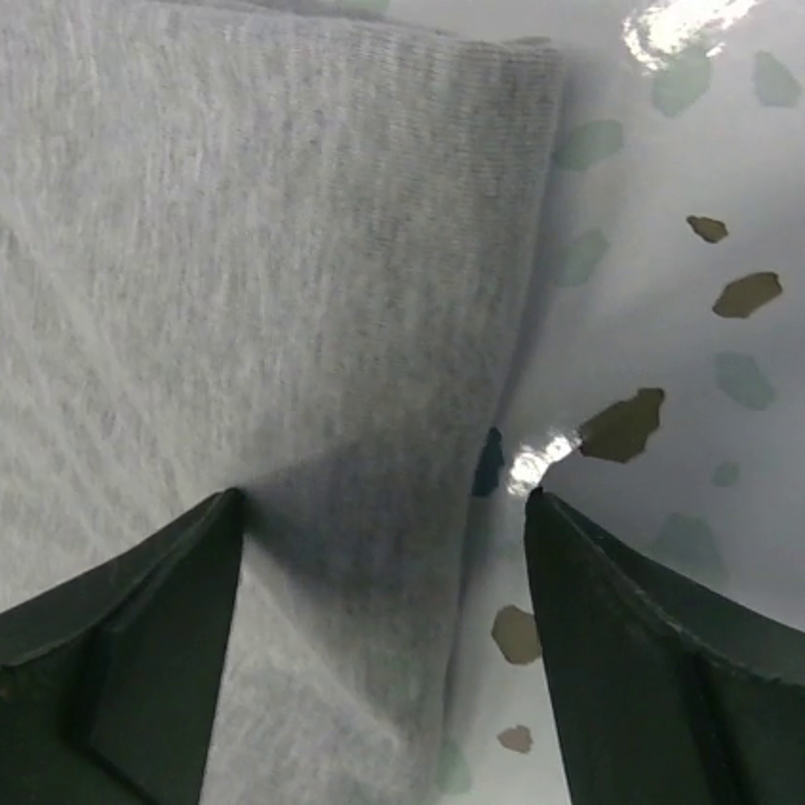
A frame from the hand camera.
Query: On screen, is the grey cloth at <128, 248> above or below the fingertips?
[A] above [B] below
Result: A
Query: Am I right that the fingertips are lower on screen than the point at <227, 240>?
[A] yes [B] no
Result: A
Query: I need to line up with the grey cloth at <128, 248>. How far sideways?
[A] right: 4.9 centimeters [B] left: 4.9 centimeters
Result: B
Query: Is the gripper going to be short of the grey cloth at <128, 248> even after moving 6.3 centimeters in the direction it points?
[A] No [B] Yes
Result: A
